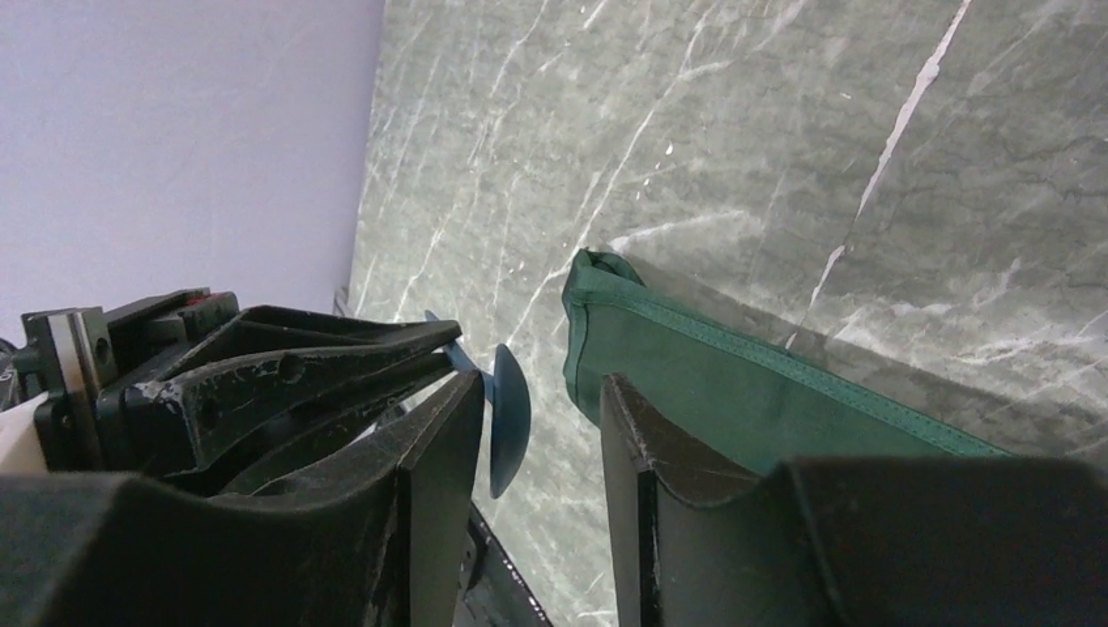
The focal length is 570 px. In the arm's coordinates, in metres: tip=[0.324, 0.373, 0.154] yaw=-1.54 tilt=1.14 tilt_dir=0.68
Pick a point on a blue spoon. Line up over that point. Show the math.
Blue spoon: at (506, 384)
Where the gripper would land: (819, 344)
Offset right in the image ≈ -0.011 m
Offset up in the image ≈ -0.002 m
Image right, in the arm's axes = (cos(yaw), sin(yaw)) = (cos(-1.54), sin(-1.54)) = (0.031, -1.000)
Image up, in the arm's axes = (-sin(yaw), cos(yaw)) = (1.000, 0.031)
Move = offset right * image right + offset up * image up = -0.011 * (0.031, -1.000) + (-0.002) * (1.000, 0.031) = (-0.002, 0.011) m
New position = tip + move = (0.324, 0.373) + (-0.002, 0.011) = (0.322, 0.384) m
Distance to move = sqrt((-0.002)^2 + 0.011^2) = 0.011 m
Already lined up (within 0.02 m)? 0.011 < 0.02, so yes
